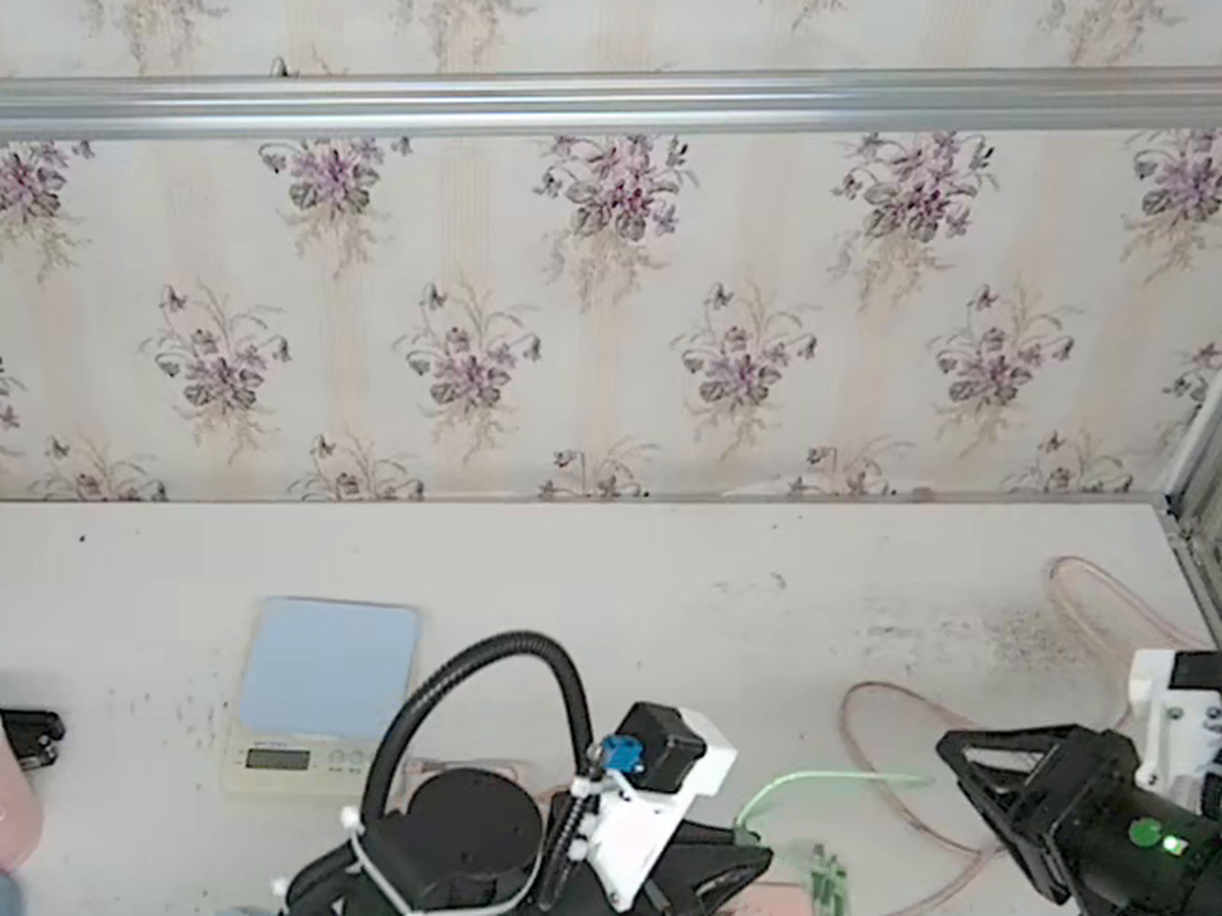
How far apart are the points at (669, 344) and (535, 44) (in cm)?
27.5
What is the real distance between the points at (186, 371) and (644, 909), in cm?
72.3
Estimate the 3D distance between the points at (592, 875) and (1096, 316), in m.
0.770
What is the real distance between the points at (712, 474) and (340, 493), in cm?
33.6
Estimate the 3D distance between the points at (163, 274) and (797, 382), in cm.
53.4
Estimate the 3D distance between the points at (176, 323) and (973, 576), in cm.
70.2
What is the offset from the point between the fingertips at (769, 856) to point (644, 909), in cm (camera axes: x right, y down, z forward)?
-7.1, 1.1, -8.1
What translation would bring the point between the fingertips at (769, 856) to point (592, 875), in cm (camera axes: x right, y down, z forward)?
-9.4, -0.1, -6.2
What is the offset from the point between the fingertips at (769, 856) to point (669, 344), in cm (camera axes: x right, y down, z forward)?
0.3, -35.3, 44.9
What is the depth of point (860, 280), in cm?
110.6
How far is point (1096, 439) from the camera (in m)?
1.233
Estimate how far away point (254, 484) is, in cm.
123.4
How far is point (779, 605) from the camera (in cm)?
115.2
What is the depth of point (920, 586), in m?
1.179
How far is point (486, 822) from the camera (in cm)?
56.0
